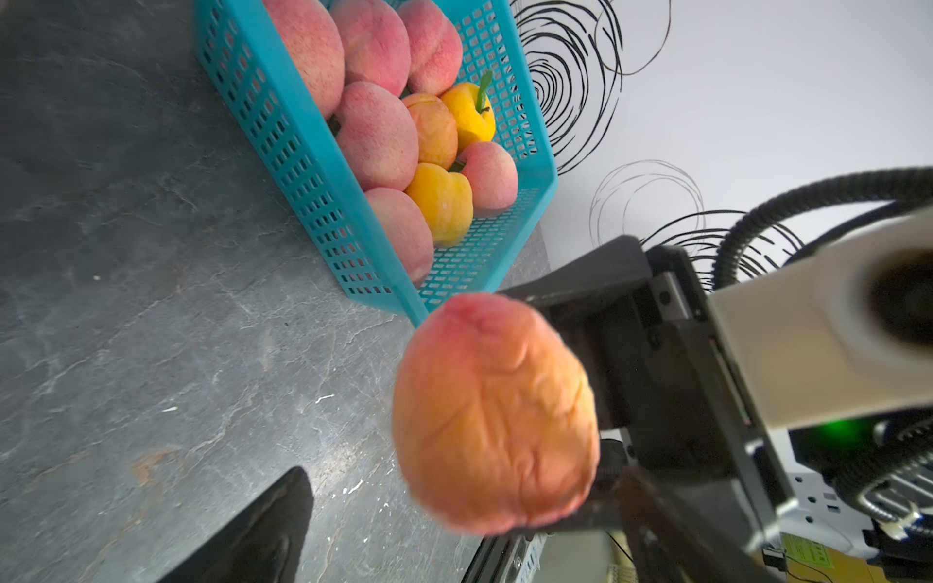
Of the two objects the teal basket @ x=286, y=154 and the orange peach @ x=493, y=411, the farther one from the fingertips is the teal basket.
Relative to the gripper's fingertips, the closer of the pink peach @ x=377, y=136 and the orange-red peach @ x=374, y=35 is the pink peach.
